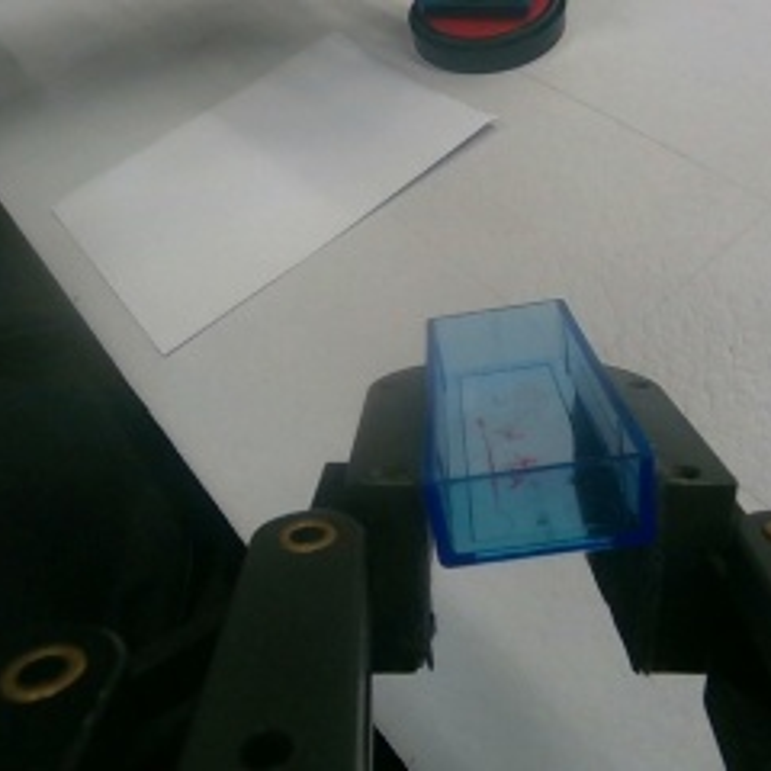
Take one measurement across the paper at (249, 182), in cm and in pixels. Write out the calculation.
Physical span ~ 14.7 cm
Opposite edges: (110, 279), (401, 78)
Span in the image = sqrt((401 - 110)**2 + (279 - 78)**2) = 354 px
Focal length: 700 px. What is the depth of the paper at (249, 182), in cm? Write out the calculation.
Distance from the camera = focal length * physical span / span in the image = 700 * 14.7 / 354 = 29.1 cm
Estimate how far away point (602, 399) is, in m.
0.089
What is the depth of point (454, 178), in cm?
26.4
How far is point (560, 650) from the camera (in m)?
0.168
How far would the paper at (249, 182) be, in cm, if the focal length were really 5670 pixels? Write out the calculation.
Distance from the camera = focal length * physical span / span in the image = 5670 * 14.7 / 354 = 235.4 cm
